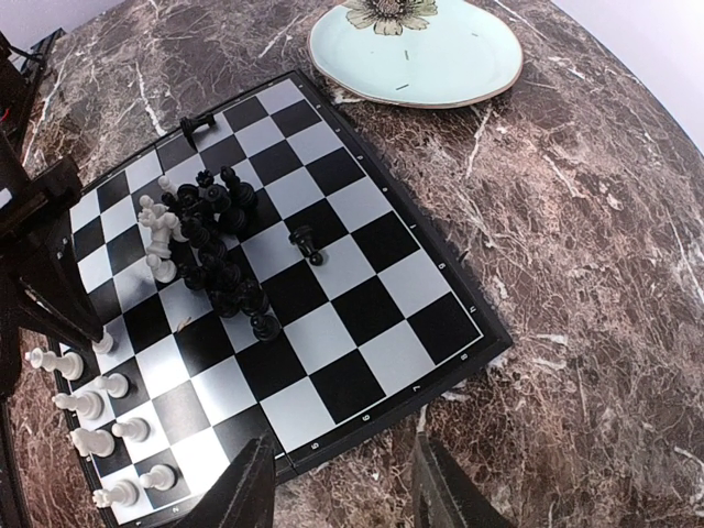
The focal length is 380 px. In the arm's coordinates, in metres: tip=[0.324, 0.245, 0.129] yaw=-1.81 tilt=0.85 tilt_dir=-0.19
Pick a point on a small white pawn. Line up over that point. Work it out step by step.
Small white pawn: pixel (160, 479)
Going straight down, the gripper lands at: (355, 437)
Gap right in the picture ≈ -0.112 m
Gap up in the picture ≈ -0.033 m
Picture right, in the arm's axes = (cos(yaw), sin(yaw)) = (cos(-1.81), sin(-1.81)) = (-0.237, -0.972)
Picture up, in the arm's axes = (-sin(yaw), cos(yaw)) = (0.972, -0.237)
Move = gap right * picture right + gap up * picture up = -0.112 * (-0.237, -0.972) + (-0.033) * (0.972, -0.237) = (-0.006, 0.117) m
New position = tip + move = (0.324, 0.245) + (-0.006, 0.117) = (0.318, 0.362) m
Distance to move = sqrt((-0.006)^2 + 0.117^2) = 0.117 m
Lined up before the move (within 0.02 m)? 0.117 >= 0.02, so no
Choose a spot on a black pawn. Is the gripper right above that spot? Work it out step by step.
Black pawn: pixel (265, 325)
Going straight down, the gripper lands at: (355, 437)
Gap right in the picture ≈ -0.050 m
Gap up in the picture ≈ 0.062 m
Picture right, in the arm's axes = (cos(yaw), sin(yaw)) = (cos(-1.81), sin(-1.81)) = (-0.237, -0.972)
Picture up, in the arm's axes = (-sin(yaw), cos(yaw)) = (0.972, -0.237)
Move = gap right * picture right + gap up * picture up = -0.050 * (-0.237, -0.972) + 0.062 * (0.972, -0.237) = (0.072, 0.034) m
New position = tip + move = (0.324, 0.245) + (0.072, 0.034) = (0.396, 0.279) m
Distance to move = sqrt(0.072^2 + 0.034^2) = 0.080 m
Lined up (within 0.02 m)? 0.080 >= 0.02, so no
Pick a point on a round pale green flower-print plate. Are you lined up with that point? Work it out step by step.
Round pale green flower-print plate: pixel (426, 54)
Going straight down, the gripper lands at: (355, 437)
Gap right in the picture ≈ 0.071 m
Gap up in the picture ≈ 0.312 m
Picture right, in the arm's axes = (cos(yaw), sin(yaw)) = (cos(-1.81), sin(-1.81)) = (-0.237, -0.972)
Picture up, in the arm's axes = (-sin(yaw), cos(yaw)) = (0.972, -0.237)
Move = gap right * picture right + gap up * picture up = 0.071 * (-0.237, -0.972) + 0.312 * (0.972, -0.237) = (0.286, -0.143) m
New position = tip + move = (0.324, 0.245) + (0.286, -0.143) = (0.610, 0.102) m
Distance to move = sqrt(0.286^2 + (-0.143)^2) = 0.320 m
Lined up (within 0.02 m)? 0.320 >= 0.02, so no
